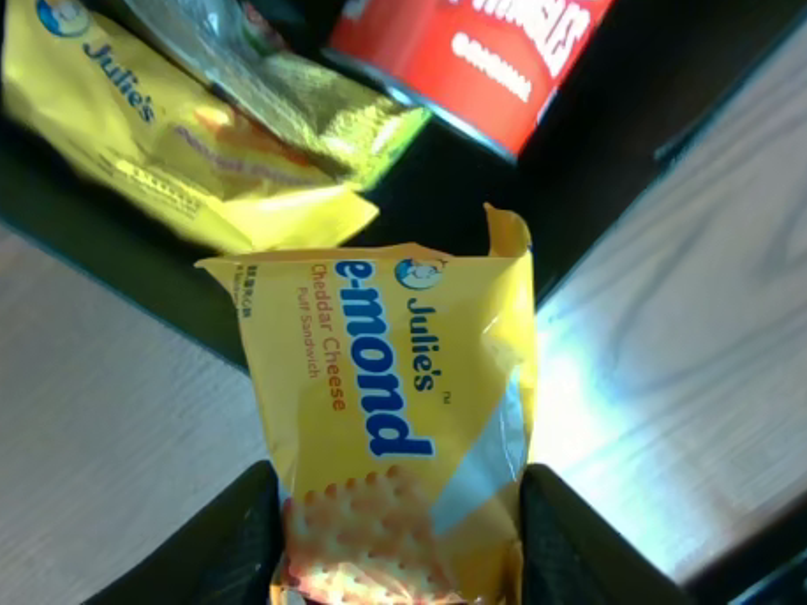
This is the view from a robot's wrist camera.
In this wrist-cam shot, is the yellow snack packet @ <184, 131> on the left or the right side of the fingers?
[A] right
[B] left
-> [B] left
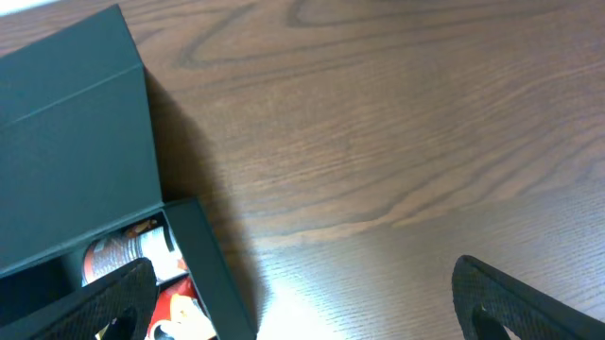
In this wrist-cam shot, is the container @ <203, 264> on the left or the right side of the fingers?
[A] left
[B] right
-> [A] left
